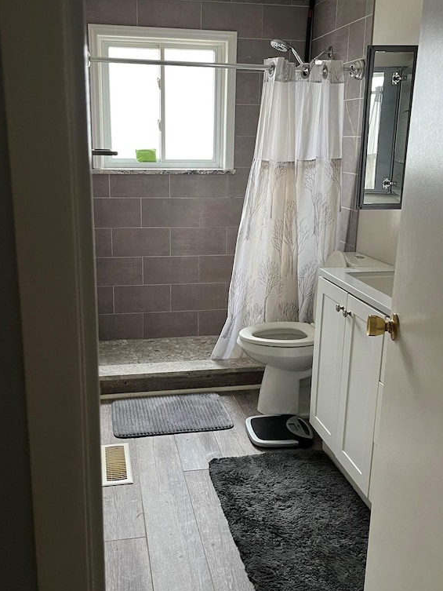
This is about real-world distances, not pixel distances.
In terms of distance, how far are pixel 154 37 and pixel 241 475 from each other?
2817 millimetres

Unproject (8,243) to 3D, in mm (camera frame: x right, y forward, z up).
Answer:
(-256, 711, 62)

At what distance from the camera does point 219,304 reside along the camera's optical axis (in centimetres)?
443

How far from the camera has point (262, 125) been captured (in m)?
3.43

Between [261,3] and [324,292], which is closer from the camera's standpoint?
[324,292]

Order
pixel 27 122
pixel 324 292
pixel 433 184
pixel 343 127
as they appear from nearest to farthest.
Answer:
1. pixel 27 122
2. pixel 433 184
3. pixel 324 292
4. pixel 343 127

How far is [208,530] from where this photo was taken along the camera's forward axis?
7.86 ft

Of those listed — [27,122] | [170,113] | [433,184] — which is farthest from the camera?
[170,113]

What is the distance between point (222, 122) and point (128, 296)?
54.8 inches

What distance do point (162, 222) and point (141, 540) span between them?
2366mm

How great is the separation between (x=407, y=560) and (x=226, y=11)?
3.54 meters

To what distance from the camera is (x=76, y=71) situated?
671 mm

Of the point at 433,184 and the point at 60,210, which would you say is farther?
the point at 433,184

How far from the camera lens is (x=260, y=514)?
8.13 feet

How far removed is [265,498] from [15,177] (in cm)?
220

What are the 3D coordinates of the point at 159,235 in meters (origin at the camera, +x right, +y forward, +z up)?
(-0.44, 4.20, 0.42)

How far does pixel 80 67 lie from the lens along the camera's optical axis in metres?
0.68

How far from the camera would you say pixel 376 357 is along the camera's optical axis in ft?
7.44

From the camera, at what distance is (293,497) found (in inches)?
102

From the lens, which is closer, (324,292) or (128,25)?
(324,292)

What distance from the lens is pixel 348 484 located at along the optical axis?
271 centimetres

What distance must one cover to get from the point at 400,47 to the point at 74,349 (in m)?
2.45

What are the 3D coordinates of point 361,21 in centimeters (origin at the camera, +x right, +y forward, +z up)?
(78, 332, 153)
